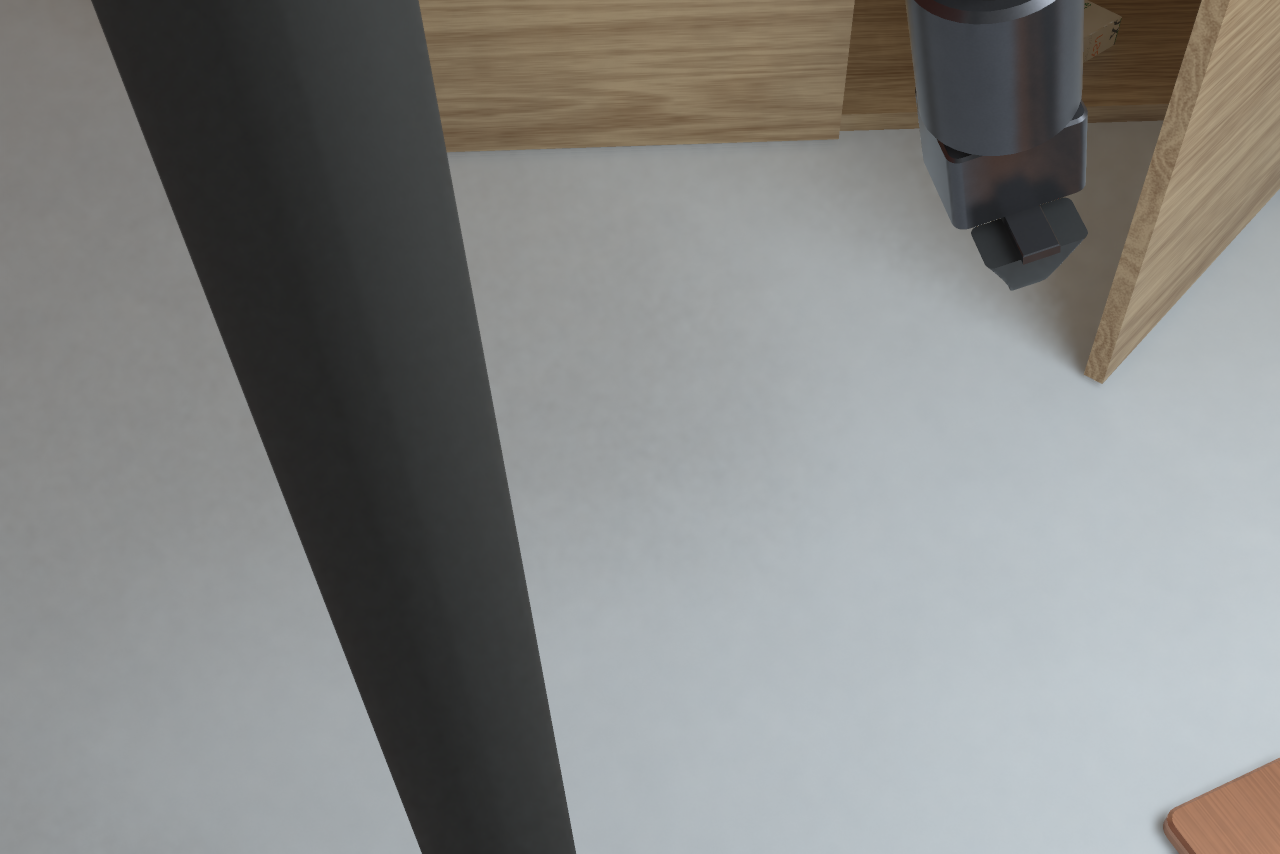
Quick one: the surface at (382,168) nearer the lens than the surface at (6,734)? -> Yes.
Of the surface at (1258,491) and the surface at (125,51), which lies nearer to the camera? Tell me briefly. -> the surface at (125,51)
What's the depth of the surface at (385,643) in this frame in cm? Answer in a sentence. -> It's 31.5 cm away.
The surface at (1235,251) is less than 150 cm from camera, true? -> Yes.
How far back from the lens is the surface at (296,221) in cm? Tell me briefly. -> About 21.9 cm from the camera.
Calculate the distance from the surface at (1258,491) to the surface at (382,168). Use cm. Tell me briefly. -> Estimated: 78.3 cm.
